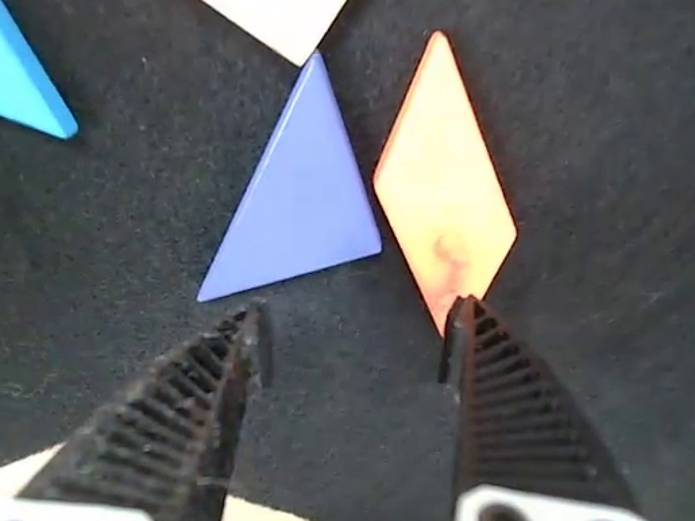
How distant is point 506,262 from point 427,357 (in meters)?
0.033

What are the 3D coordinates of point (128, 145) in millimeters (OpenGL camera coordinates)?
(-50, 27, -138)

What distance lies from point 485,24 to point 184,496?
0.351ft

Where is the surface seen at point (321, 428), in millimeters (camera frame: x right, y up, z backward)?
(-7, -47, -175)

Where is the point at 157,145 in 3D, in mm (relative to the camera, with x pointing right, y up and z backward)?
(-44, 27, -138)

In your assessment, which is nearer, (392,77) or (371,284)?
(392,77)

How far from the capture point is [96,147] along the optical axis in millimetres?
137

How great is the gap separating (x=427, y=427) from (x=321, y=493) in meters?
0.039

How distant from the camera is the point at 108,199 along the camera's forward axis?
143 millimetres

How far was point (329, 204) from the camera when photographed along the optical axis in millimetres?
140

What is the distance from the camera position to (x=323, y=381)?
168mm

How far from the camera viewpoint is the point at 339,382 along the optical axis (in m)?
0.169

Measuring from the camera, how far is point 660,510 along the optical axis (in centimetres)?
19.4

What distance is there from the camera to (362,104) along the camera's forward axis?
136mm

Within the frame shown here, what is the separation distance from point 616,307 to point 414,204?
62mm

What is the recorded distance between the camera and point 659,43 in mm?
134

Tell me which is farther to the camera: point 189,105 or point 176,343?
point 176,343

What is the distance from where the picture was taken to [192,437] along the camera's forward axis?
0.300 feet

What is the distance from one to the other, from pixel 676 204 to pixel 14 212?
15.8 centimetres

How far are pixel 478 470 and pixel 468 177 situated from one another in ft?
0.231
